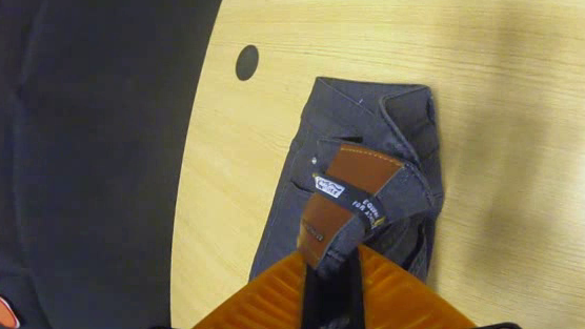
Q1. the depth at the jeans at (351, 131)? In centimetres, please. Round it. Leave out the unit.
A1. 30

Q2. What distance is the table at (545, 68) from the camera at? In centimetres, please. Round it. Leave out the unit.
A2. 19

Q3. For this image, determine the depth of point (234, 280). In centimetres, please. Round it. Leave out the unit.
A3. 46

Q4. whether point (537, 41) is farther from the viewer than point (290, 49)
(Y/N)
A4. N

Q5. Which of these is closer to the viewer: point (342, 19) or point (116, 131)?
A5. point (342, 19)

